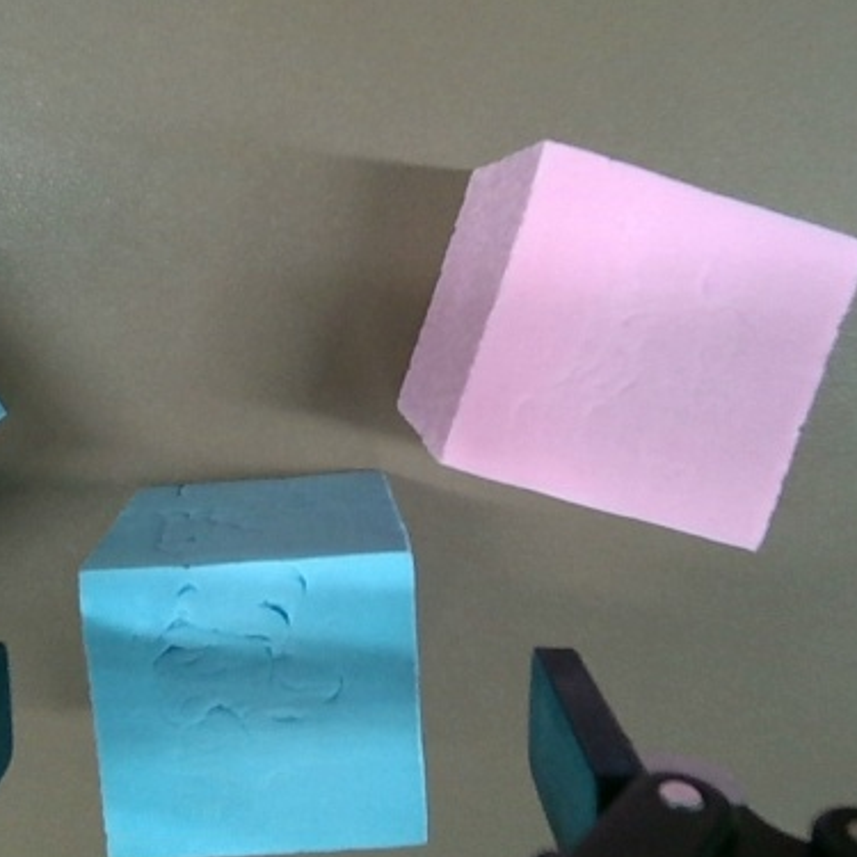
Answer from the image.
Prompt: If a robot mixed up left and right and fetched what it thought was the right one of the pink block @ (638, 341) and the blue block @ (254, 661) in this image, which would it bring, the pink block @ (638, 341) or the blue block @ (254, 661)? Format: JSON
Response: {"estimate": "the blue block"}

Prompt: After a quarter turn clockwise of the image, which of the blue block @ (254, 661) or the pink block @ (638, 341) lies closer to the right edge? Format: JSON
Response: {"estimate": "the pink block"}

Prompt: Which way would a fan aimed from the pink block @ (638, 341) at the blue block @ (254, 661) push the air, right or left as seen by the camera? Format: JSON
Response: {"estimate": "left"}

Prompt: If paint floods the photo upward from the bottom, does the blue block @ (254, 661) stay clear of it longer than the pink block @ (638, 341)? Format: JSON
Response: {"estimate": "no"}

